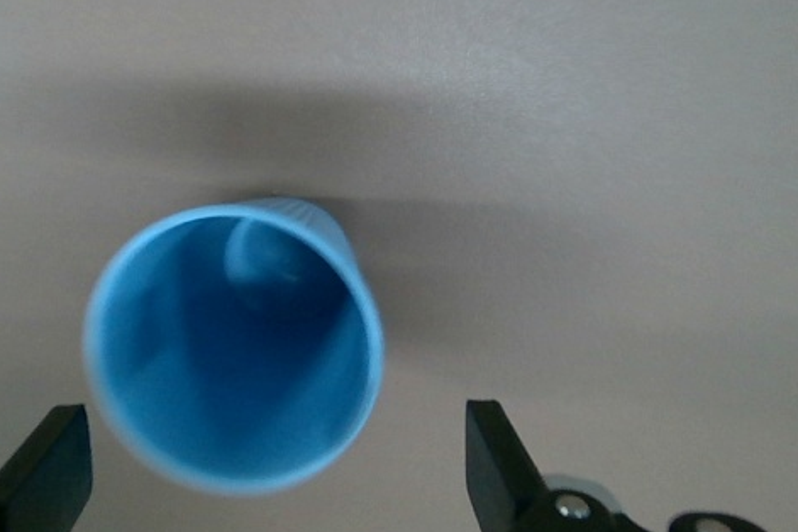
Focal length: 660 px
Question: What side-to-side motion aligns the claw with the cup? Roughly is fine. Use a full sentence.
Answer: In the left-right direction, the cup is displaced from the claw by 2 cm left.

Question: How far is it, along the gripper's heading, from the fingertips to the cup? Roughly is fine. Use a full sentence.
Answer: The gripper's remaining advance to be level with the cup is 9 cm.

